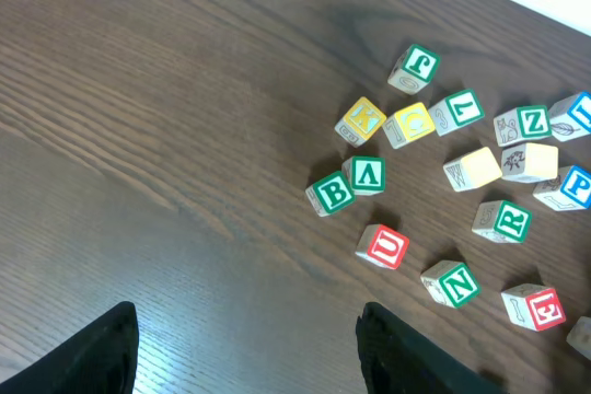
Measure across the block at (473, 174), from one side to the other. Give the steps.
Physical size ≈ 3.1 cm
Opposite edges: (465, 154), (479, 186)
Size in the image = √((479 − 465)² + (186 − 154)²) = 35 px
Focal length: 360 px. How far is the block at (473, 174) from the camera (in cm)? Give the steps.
Depth = focal length × physical size ÷ size in the image = 360 × 3.1 ÷ 35 = 31.9 cm
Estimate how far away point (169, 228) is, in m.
0.334
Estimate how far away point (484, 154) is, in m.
0.320
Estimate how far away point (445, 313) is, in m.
0.333
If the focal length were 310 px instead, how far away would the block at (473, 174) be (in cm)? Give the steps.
Depth = focal length × physical size ÷ size in the image = 310 × 3.1 ÷ 35 = 27.5 cm
